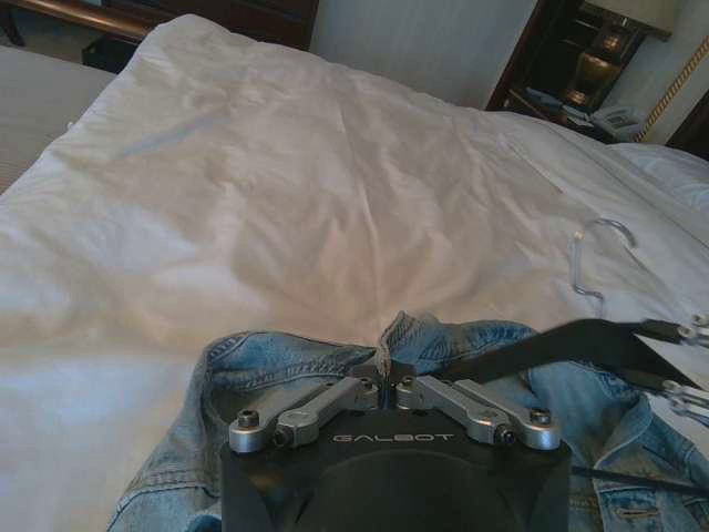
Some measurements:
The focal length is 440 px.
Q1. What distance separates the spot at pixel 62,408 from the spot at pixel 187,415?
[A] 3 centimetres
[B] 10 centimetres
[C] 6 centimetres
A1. [B]

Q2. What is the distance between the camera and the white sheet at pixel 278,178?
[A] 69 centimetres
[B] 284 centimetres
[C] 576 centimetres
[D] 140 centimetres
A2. [A]

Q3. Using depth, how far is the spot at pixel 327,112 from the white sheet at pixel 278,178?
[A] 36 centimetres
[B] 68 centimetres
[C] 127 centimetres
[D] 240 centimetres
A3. [A]

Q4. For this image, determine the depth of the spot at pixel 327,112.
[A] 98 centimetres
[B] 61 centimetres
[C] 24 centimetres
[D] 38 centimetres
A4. [A]

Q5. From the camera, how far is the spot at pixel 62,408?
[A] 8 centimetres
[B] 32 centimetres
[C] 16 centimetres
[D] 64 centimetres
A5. [B]

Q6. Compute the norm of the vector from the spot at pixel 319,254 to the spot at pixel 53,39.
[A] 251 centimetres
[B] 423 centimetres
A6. [A]

